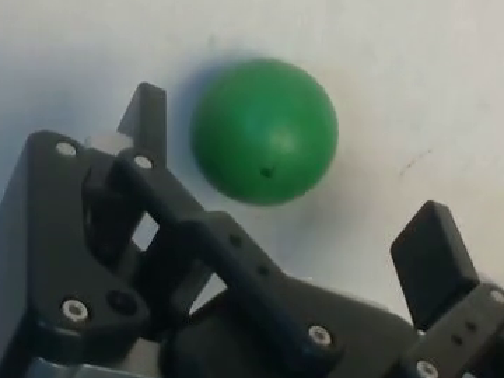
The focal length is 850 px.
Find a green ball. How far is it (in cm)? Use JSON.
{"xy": [263, 126], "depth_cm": 24.0}
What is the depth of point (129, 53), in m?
0.266
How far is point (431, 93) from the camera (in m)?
0.277
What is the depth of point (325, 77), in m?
0.273
